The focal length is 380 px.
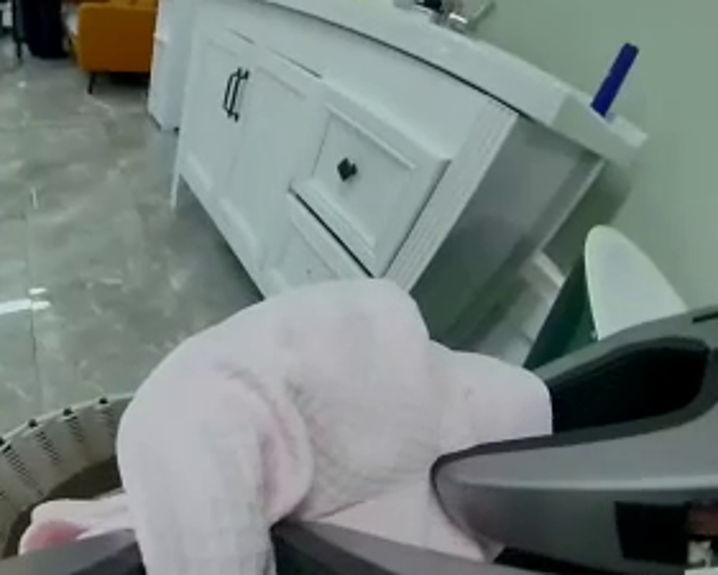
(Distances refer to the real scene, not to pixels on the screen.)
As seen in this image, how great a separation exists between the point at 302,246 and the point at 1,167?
4.502ft

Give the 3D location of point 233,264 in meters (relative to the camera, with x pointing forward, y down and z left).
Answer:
(1.192, -0.080, 0.391)

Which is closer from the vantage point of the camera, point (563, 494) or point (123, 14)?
point (563, 494)

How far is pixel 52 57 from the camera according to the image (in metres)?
2.28

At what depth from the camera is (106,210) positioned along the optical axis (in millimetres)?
1142

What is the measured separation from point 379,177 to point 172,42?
1.62 m

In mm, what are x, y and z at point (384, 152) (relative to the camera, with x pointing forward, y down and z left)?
(582, -199, -42)

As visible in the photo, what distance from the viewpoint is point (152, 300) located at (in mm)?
942

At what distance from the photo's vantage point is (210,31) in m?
0.89

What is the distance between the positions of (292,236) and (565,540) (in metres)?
0.75

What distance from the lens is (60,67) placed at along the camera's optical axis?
6.963 feet

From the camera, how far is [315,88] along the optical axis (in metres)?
0.66

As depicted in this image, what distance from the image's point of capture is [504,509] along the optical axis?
99 millimetres

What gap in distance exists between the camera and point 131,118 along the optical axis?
1.77 metres

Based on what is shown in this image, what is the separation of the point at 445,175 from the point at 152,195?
1192 millimetres

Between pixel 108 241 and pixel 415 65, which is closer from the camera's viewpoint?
pixel 415 65

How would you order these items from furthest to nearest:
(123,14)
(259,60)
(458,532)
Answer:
(123,14)
(259,60)
(458,532)
